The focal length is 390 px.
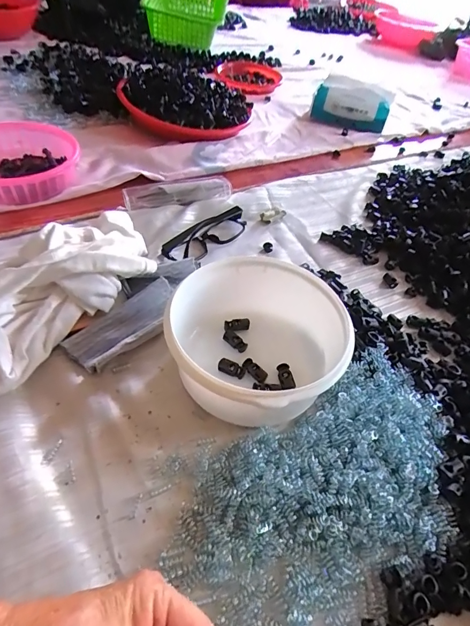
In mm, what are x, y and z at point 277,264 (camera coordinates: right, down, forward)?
(43, -49, 391)

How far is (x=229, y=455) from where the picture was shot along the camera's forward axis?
32.3 centimetres

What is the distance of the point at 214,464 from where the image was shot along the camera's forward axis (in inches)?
12.46

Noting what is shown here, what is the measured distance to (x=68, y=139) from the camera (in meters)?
0.603

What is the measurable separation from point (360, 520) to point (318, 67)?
133.7cm

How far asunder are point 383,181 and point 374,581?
0.594m

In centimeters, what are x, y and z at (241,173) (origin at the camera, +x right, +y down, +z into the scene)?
(1.2, -24.3, 67.2)

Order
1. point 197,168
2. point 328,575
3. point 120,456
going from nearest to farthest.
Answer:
point 328,575
point 120,456
point 197,168

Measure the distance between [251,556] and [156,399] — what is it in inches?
5.94

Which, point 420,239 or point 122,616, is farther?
point 420,239

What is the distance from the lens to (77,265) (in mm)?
382

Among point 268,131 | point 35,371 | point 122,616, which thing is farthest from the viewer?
point 268,131

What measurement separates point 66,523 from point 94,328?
0.574 feet

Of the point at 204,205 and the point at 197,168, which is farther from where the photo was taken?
the point at 197,168

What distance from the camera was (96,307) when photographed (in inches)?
15.49

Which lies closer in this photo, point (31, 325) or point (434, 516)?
point (434, 516)

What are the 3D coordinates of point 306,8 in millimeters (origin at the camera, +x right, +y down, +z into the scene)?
(404, -1711, 2176)

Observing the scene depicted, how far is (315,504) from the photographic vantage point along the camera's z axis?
29.4cm

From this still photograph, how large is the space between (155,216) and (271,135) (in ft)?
1.269

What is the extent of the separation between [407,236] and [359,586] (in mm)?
419

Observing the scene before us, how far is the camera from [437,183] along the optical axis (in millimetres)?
609

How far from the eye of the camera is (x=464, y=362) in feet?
1.349

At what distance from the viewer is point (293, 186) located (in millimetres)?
646
